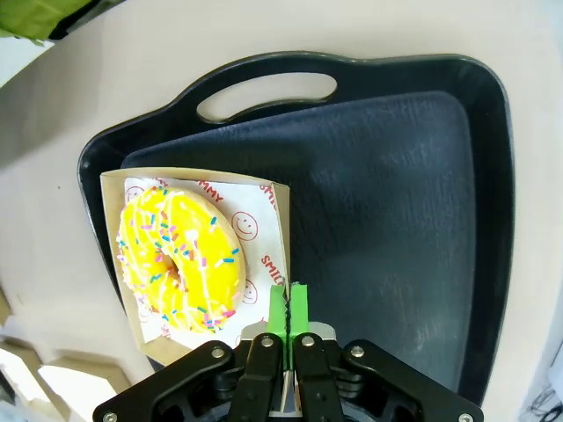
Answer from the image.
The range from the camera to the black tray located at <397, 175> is 19.3 cm.
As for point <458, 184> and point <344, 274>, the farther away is point <344, 274>.
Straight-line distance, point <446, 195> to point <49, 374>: 46.4 cm.
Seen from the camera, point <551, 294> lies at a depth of 20.4 cm.
